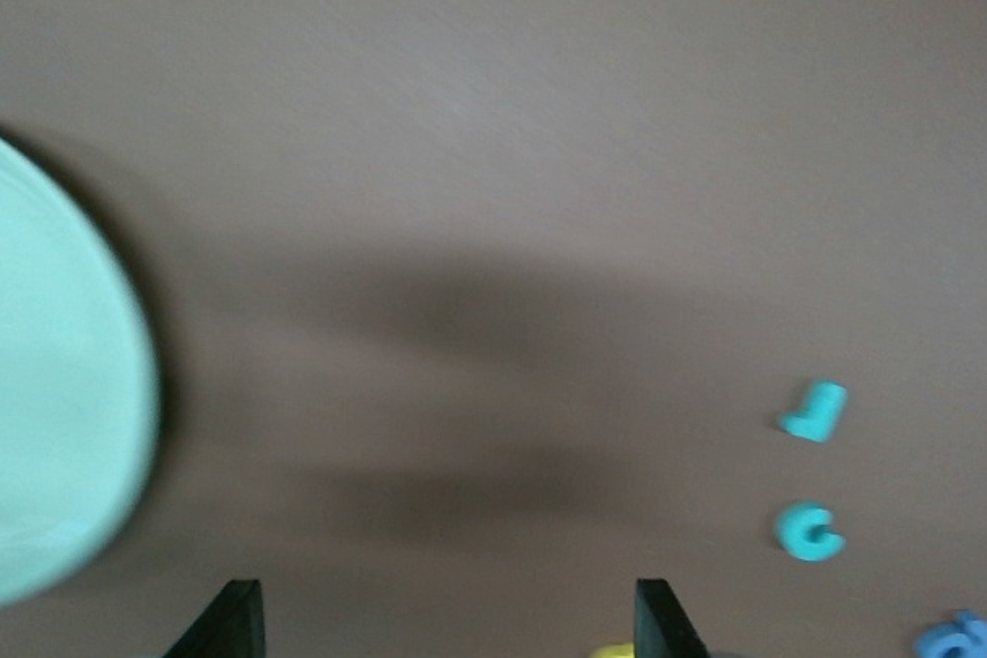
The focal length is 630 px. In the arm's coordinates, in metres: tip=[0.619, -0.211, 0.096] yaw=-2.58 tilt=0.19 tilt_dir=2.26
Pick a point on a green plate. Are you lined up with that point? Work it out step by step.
Green plate: pixel (60, 364)
Going straight down, the gripper lands at: (459, 434)
Gap right in the image ~ -0.156 m
Gap up in the image ~ 0.037 m
Image right, in the arm's axes = (cos(yaw), sin(yaw)) = (cos(-2.58), sin(-2.58)) = (-0.846, -0.533)
Image up, in the arm's axes = (-sin(yaw), cos(yaw)) = (0.533, -0.846)
Move = gap right * image right + gap up * image up = -0.156 * (-0.846, -0.533) + 0.037 * (0.533, -0.846) = (0.152, 0.052) m
Goal = tip + move = (0.619, -0.211) + (0.152, 0.052) = (0.771, -0.159) m
Distance to move = sqrt(0.152**2 + 0.052**2) = 0.161 m
Lined up (within 0.02 m)? 0.161 >= 0.02, so no
